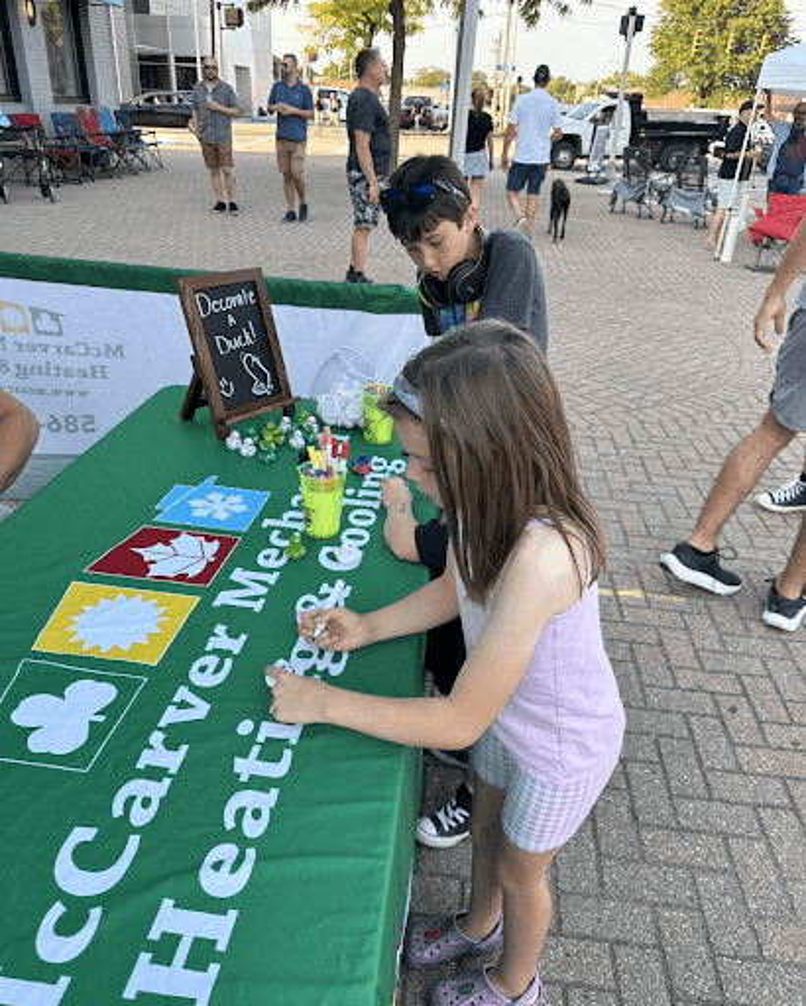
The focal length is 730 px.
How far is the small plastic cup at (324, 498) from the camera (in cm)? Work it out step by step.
Endpoints: (322, 474), (316, 539)
True span ~ 18.0 cm
Apparent span = sqrt((322 - 316)**2 + (539 - 474)**2) = 65 px
Distance = focal length * true span / apparent span = 730 * 18.0 / 65 = 202.2 cm
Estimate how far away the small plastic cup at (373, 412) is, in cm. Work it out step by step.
Endpoints: (375, 382), (379, 445)
True span ~ 23.0 cm
Apparent span = sqrt((379 - 375)**2 + (445 - 382)**2) = 63 px
Distance = focal length * true span / apparent span = 730 * 23.0 / 63 = 266.5 cm
